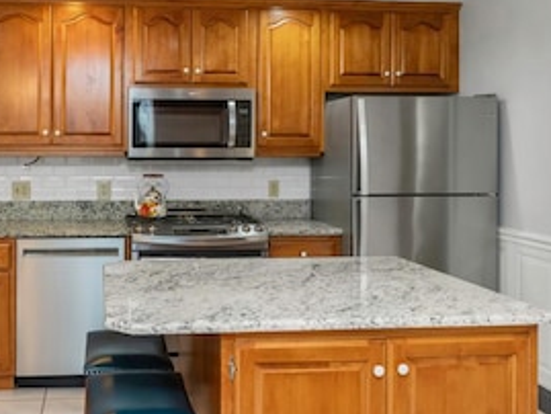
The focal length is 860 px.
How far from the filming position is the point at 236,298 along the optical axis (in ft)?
7.71

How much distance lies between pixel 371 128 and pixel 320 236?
63 cm

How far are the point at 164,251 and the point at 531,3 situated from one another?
2.16m

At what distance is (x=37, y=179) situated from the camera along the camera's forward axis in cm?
498

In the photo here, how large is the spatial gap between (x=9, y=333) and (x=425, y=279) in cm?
254

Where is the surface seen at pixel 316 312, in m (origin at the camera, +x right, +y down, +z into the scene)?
(0.10, 0.27, 2.17)

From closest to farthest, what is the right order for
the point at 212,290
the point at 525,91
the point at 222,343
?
the point at 222,343, the point at 212,290, the point at 525,91

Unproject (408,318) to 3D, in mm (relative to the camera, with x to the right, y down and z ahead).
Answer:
(321, 275, 2154)

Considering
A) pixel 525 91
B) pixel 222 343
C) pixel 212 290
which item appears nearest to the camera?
pixel 222 343

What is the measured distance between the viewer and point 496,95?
4782 millimetres

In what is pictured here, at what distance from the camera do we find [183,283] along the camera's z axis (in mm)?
2615

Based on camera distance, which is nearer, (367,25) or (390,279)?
(390,279)

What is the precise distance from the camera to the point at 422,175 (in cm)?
459

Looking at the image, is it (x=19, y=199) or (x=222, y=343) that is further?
(x=19, y=199)

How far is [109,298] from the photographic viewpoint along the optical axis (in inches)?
93.0

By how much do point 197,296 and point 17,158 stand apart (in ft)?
9.63

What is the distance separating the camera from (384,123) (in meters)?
4.54

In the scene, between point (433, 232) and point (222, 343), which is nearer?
point (222, 343)

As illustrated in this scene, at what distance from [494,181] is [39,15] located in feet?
8.43

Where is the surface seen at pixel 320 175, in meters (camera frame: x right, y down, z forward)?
(0.25, -0.18, 5.14)

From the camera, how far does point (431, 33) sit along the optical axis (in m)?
5.14

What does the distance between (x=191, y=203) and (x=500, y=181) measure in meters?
1.73

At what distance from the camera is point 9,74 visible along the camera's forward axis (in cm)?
458
